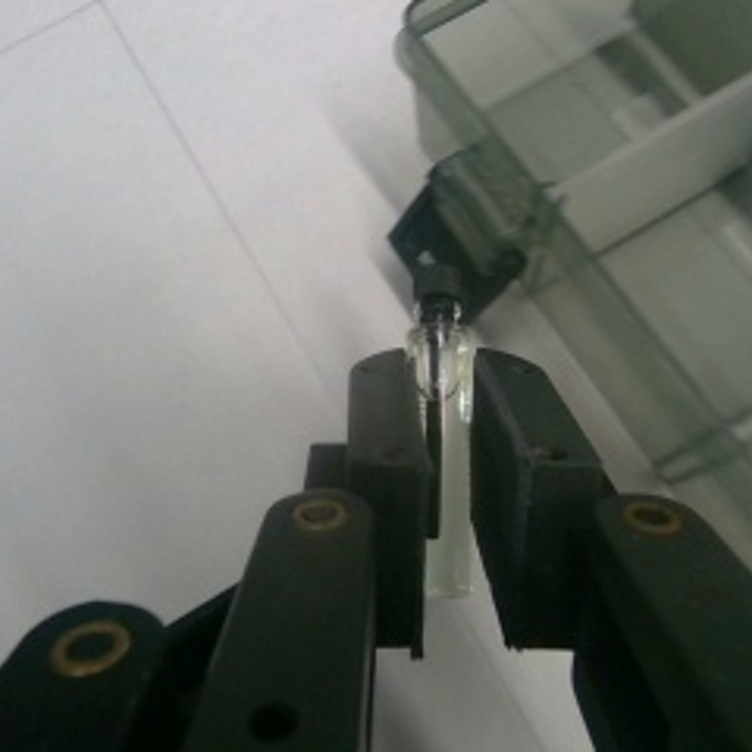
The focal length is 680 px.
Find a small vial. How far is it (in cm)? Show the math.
Position in the image: (437, 336)
Edge pixels: (440, 267), (440, 596)
Size in pixels = 596 − 267 = 329 px
True size ≈ 4.7 cm
Distance from the camera = focal length × true size / size in pixels = 680 × 4.7 / 329 = 9.7 cm
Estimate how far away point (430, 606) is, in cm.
13.7
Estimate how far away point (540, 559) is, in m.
0.074
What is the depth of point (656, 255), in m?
0.152
